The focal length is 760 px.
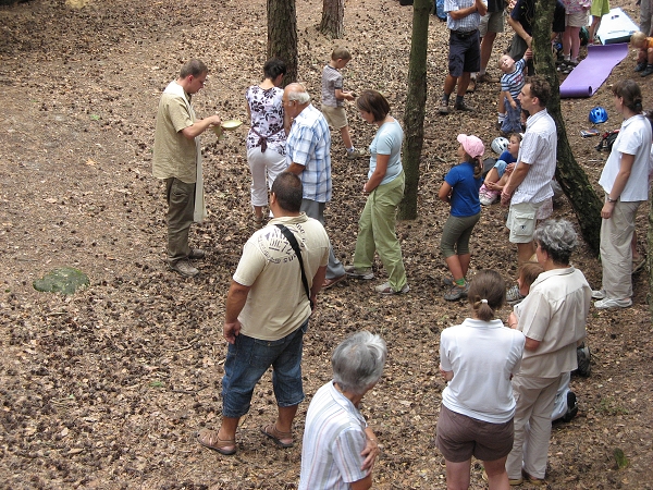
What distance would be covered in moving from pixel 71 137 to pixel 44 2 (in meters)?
5.83

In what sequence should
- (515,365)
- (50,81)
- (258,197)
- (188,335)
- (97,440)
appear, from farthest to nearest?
(50,81), (258,197), (188,335), (97,440), (515,365)

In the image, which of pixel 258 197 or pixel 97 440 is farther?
pixel 258 197

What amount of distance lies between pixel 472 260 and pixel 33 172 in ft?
16.9

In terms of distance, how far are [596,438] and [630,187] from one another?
2.39 m

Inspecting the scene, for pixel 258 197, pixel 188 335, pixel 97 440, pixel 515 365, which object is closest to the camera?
pixel 515 365

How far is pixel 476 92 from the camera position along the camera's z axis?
40.4ft

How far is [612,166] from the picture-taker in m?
6.69

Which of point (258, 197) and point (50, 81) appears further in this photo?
point (50, 81)

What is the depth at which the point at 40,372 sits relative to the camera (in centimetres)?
575

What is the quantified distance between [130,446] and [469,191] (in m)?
3.69

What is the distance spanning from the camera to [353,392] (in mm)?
3389

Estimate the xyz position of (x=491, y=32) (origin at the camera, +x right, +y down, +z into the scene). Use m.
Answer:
(2.69, -3.47, 12.32)

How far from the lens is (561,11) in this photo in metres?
12.4

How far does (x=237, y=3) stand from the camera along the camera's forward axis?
49.8 feet

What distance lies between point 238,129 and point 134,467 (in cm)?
660

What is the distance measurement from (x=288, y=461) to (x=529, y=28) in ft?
28.4

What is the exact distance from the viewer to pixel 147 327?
21.7ft

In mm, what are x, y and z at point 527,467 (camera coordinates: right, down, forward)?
(1301, 1442, 4898)

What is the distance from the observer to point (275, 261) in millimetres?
4465

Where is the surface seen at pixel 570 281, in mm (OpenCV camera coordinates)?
(1447, 216, 4477)

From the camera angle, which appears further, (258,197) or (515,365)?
(258,197)

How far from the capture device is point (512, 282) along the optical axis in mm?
7668
